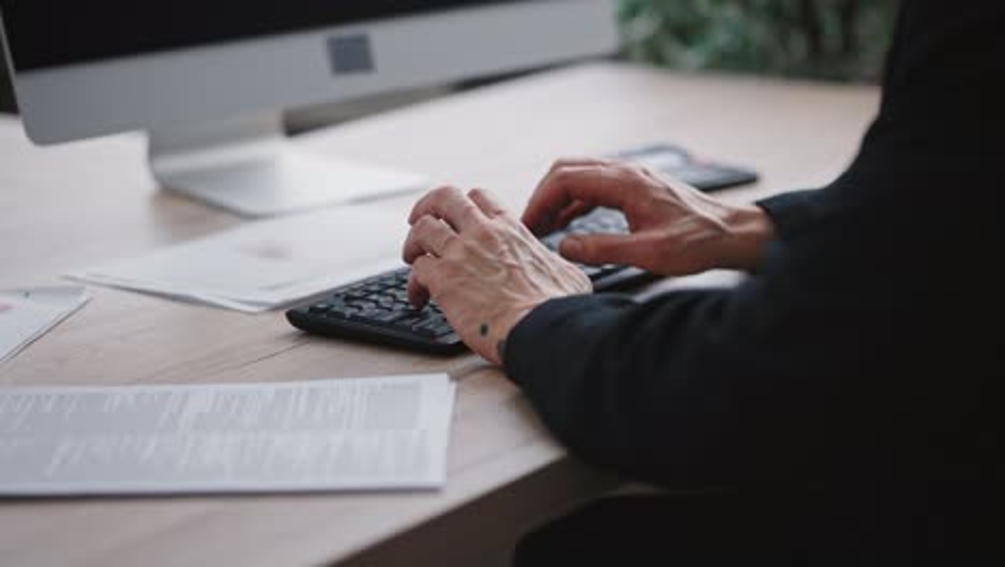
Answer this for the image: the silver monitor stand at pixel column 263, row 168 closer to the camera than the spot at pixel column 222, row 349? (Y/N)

N

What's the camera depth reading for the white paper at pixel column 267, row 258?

~130.5 cm

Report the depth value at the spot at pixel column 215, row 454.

~99.5 cm

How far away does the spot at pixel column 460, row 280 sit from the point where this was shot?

~111.6 cm

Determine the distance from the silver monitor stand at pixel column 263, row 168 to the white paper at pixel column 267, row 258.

~25.9 cm

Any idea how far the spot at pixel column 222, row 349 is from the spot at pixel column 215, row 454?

~15.5 cm

